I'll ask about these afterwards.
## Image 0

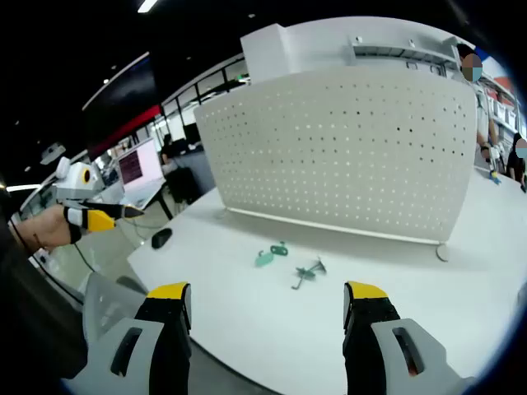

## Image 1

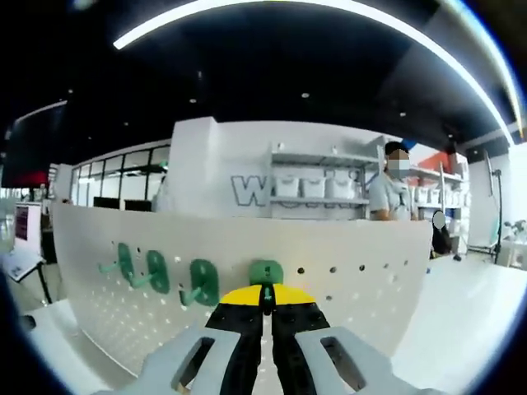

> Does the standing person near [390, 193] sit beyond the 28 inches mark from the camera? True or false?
True
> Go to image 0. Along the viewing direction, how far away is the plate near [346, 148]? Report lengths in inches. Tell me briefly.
Close to 12.0 inches.
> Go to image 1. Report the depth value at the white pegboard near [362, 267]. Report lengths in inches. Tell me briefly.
4.9 inches, roughly.
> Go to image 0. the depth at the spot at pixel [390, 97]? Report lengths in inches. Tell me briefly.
The spot at pixel [390, 97] sits about 8.0 inches away.
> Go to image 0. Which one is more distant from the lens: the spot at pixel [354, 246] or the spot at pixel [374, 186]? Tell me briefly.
The spot at pixel [354, 246].
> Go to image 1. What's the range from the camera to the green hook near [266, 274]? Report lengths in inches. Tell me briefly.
I'd estimate 4.9 inches.
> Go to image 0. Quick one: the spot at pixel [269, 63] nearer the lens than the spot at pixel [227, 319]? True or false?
False
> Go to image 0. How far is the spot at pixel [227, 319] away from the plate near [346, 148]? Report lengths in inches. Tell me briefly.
The distance is about 15.8 inches.
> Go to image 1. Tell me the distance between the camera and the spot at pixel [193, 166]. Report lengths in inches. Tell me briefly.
Close to 97.9 inches.
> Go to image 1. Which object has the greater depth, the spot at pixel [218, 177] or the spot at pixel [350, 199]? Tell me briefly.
The spot at pixel [218, 177].
